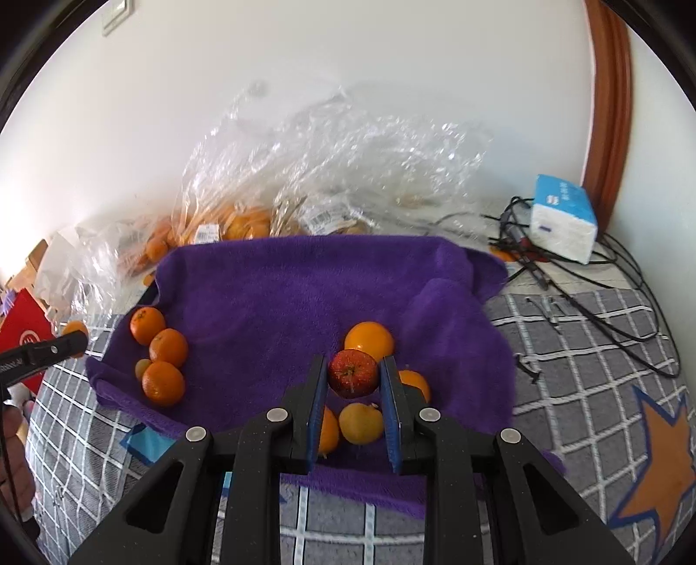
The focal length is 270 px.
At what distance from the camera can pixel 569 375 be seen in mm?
154

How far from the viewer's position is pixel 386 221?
0.277 m

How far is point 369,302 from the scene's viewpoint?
0.766 feet

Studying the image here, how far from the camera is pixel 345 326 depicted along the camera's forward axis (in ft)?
0.711

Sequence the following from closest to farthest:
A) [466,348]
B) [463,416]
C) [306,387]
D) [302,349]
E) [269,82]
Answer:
[306,387] < [463,416] < [466,348] < [302,349] < [269,82]

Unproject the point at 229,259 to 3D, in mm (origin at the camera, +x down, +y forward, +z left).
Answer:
(-42, 280, 141)

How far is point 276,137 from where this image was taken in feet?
0.980

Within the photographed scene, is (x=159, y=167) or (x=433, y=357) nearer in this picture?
(x=433, y=357)

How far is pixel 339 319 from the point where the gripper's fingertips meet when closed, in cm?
9.6

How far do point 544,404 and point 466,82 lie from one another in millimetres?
385

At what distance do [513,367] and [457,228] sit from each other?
0.575ft

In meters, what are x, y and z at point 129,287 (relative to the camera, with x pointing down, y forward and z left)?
(-0.014, 0.318, 0.358)

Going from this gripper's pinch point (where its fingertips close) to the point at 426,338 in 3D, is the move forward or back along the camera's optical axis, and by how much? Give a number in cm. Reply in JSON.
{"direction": "forward", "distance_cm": 5.7}

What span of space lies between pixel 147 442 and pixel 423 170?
40.7cm

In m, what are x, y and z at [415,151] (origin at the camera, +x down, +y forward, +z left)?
(-0.158, 0.257, -0.067)

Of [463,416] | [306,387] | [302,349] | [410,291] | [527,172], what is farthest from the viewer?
[527,172]

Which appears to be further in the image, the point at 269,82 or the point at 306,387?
the point at 269,82

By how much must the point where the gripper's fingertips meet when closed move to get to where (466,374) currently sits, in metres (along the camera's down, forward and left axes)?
(0.011, 0.017, -0.067)

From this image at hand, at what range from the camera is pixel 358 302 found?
235 millimetres

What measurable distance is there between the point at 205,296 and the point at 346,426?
217 mm

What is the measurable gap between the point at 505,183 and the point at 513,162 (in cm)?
3.9

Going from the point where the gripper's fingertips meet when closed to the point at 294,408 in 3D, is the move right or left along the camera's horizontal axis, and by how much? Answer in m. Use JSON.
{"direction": "left", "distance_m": 0.020}

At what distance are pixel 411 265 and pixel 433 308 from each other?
64mm

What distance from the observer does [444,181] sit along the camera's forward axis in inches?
11.57

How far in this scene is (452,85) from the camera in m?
0.261

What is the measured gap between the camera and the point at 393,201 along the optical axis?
30.4cm
